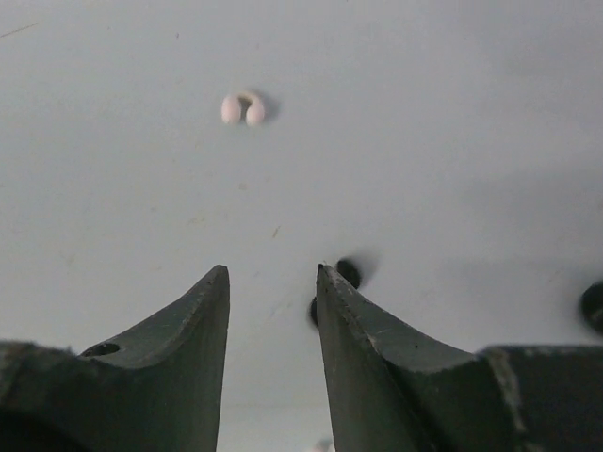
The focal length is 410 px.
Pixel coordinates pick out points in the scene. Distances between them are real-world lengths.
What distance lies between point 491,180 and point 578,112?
0.228 ft

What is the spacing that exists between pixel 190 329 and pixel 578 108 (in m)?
0.291

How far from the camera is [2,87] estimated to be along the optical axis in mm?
266

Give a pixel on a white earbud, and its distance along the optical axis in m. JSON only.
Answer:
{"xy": [243, 107], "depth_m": 0.269}

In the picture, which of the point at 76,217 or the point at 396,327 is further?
the point at 76,217

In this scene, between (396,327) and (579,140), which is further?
(579,140)

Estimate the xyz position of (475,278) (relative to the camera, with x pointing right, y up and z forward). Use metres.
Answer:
(0.114, -0.035, 0.275)

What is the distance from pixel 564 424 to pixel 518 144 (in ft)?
0.909

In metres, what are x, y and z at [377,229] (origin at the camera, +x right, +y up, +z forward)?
(0.050, -0.002, 0.273)

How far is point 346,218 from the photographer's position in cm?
27.3

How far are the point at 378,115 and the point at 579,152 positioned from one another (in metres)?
0.132

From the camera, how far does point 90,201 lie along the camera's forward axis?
10.62 inches

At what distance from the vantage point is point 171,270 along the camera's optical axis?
272mm

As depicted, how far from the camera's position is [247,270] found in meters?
0.273

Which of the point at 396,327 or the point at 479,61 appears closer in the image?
the point at 396,327

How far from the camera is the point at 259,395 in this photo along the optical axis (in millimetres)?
276

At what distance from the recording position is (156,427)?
5.9 cm

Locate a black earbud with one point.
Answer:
(348, 272)

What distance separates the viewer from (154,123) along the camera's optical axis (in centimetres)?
26.8
